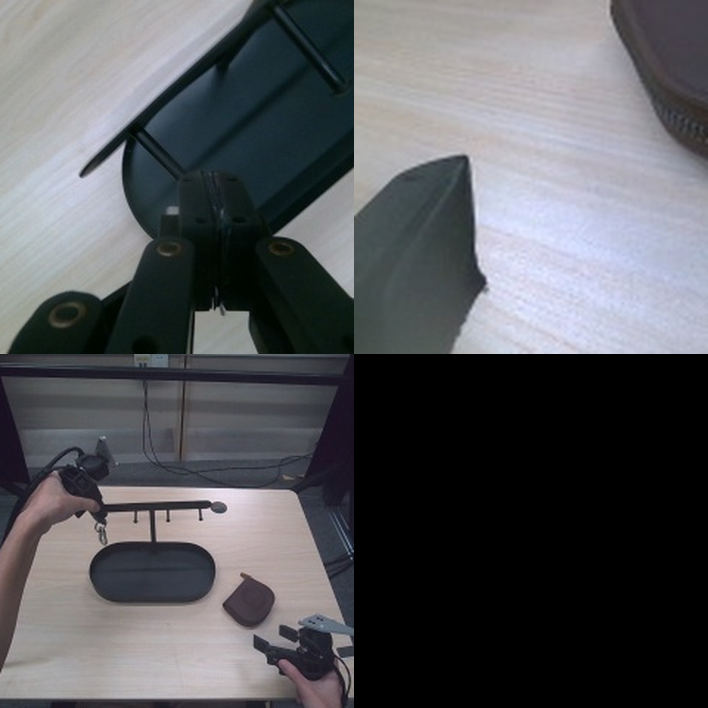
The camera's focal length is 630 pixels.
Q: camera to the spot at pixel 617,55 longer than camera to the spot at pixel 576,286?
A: yep
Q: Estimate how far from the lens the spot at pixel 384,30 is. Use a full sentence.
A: The camera sees the spot at pixel 384,30 at a depth of 26.1 cm.
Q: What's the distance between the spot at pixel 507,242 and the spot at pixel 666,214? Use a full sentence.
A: The straight-line distance between the spot at pixel 507,242 and the spot at pixel 666,214 is 4.6 cm.
